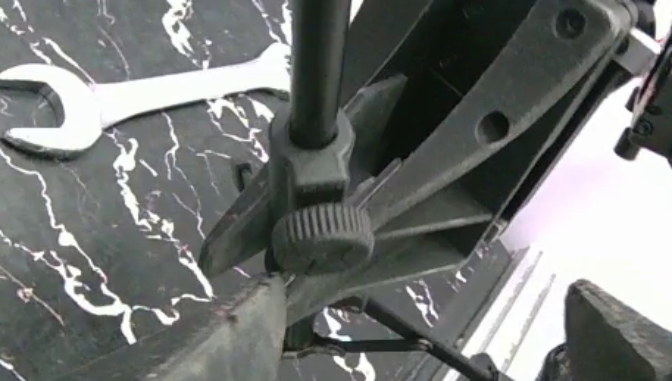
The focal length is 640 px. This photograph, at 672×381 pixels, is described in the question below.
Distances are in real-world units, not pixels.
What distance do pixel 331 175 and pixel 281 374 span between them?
0.807 ft

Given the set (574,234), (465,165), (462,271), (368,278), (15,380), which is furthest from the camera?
(574,234)

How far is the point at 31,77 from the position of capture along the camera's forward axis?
1.066 ft

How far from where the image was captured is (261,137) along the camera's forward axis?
1.412 feet

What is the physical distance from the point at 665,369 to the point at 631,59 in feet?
0.37

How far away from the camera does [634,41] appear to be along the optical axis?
0.17 metres

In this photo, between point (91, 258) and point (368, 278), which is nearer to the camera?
point (368, 278)

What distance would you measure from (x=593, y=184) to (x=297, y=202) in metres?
0.51

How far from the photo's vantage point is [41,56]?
342 mm

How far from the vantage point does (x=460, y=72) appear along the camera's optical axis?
18.8cm

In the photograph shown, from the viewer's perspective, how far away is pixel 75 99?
334 millimetres

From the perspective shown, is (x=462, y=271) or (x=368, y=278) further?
(x=462, y=271)

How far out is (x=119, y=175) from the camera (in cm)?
34.4

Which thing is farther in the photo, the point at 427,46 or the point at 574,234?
the point at 574,234

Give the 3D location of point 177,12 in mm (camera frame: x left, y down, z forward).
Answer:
(97, -112, 424)

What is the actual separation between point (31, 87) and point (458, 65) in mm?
228

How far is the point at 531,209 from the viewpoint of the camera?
63.9 centimetres

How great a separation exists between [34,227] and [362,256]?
0.21 m

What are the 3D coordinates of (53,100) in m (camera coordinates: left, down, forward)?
(0.134, -0.043, 0.332)

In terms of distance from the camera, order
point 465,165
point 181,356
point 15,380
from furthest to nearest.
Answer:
point 15,380 → point 465,165 → point 181,356

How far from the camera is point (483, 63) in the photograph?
0.18 metres

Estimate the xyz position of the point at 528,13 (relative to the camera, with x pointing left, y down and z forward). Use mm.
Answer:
(-55, -50, 176)

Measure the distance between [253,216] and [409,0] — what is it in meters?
0.07
